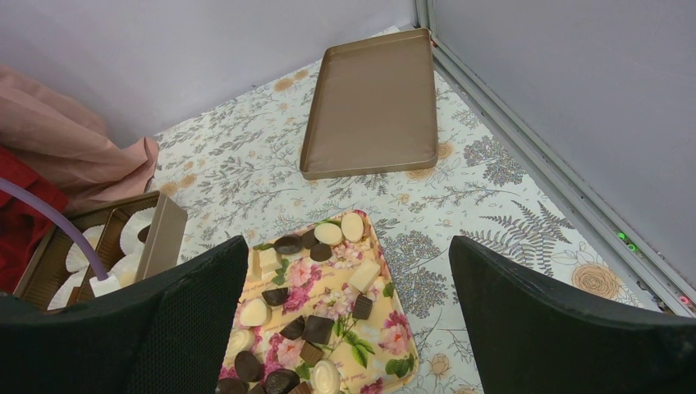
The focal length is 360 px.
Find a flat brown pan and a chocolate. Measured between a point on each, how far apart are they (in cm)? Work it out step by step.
Flat brown pan: pixel (373, 102), depth ≈ 58.8 cm
Chocolate: pixel (318, 329), depth ≈ 37.5 cm
Offset in the image plane ≈ 30.8 cm
Depth offset = 58.8 - 37.5 = 21.3 cm
Distance = √(offset in the image plane² + depth offset²) = √(30.8² + 21.3²) = 37.4 cm
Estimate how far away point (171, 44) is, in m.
0.611
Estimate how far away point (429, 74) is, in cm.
58.7
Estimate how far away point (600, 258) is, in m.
0.361
